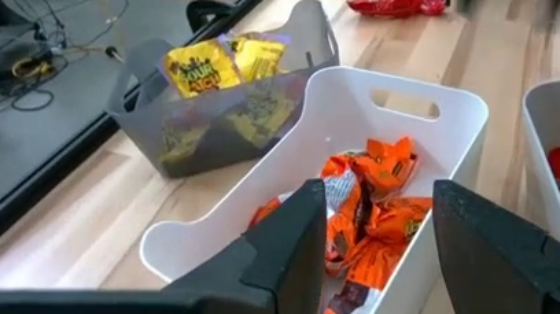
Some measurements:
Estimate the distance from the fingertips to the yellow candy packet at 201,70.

~33.5 cm

